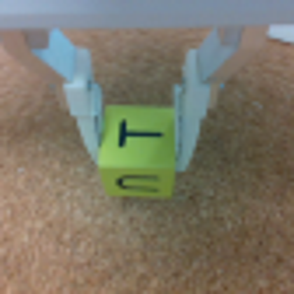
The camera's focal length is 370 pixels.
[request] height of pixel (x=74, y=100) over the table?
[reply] about 9.7 cm
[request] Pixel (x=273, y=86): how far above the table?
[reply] about 0.0 cm
